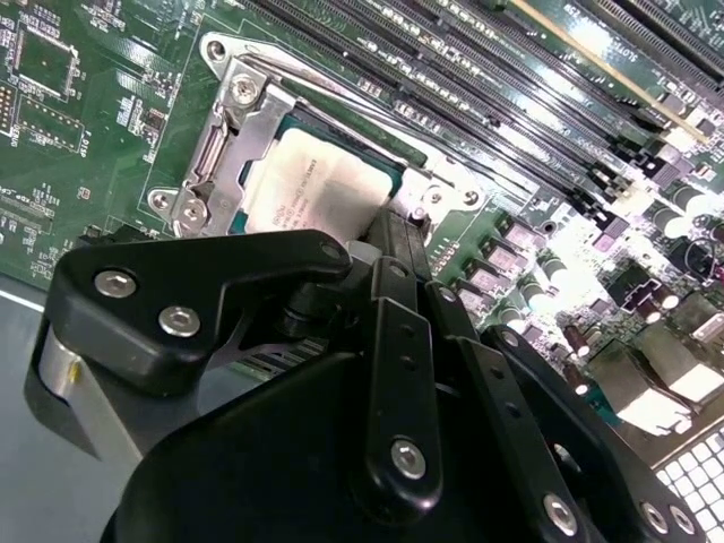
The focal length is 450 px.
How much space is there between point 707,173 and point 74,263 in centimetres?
18.6

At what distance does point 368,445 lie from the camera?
0.205 ft

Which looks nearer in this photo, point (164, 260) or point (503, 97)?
point (164, 260)

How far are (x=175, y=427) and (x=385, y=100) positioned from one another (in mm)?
111

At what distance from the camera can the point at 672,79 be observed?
0.134 metres

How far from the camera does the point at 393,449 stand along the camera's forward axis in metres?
0.064

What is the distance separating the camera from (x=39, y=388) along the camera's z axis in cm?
7.8

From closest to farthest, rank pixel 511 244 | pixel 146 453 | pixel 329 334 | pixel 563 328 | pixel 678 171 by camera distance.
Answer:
pixel 146 453
pixel 329 334
pixel 678 171
pixel 511 244
pixel 563 328

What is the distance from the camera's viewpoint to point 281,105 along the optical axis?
0.448 ft

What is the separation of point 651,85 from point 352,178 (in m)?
0.096

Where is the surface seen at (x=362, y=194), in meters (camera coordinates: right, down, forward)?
(0.001, -0.025, 0.150)

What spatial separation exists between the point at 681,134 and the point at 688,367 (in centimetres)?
8.8

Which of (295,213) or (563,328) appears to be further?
(563,328)

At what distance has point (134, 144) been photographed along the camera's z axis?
0.491 ft

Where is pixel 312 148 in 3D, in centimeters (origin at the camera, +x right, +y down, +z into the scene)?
(-1.5, -3.8, 14.1)

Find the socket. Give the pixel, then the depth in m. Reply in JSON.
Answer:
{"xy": [232, 126], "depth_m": 0.142}

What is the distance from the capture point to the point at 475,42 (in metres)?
0.130

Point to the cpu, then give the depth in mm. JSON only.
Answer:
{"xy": [311, 187], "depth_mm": 148}

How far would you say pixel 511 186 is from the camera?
0.154m
